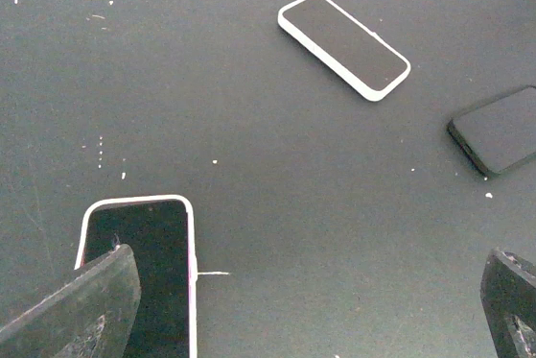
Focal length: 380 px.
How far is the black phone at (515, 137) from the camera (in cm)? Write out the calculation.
Real size ≈ 7.6 cm
Edges: (496, 99), (526, 160)
Size in pixels = √((526 − 496)² + (160 − 99)²) = 68 px
Depth = focal length × real size ÷ size in pixels = 380 × 7.6 ÷ 68 = 42.5 cm
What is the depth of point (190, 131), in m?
0.33
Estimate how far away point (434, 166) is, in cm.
37.0
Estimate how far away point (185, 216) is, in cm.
28.3
